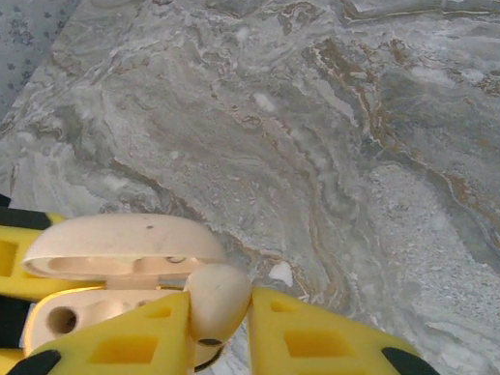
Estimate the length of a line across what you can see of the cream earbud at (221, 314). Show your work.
Actual span ≈ 1.8 cm
Edges: (214, 264), (225, 342)
Apparent span = √((225 − 214)² + (342 − 264)²) = 79 px
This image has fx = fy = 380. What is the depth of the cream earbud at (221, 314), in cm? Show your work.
Distance from the camera = focal length × actual span ÷ apparent span = 380 × 1.8 ÷ 79 = 8.7 cm
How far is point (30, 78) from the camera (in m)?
0.620
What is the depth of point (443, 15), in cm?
35.5
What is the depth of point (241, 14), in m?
0.473
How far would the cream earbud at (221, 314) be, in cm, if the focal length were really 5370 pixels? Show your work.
Distance from the camera = focal length × actual span ÷ apparent span = 5370 × 1.8 ÷ 79 = 122.4 cm
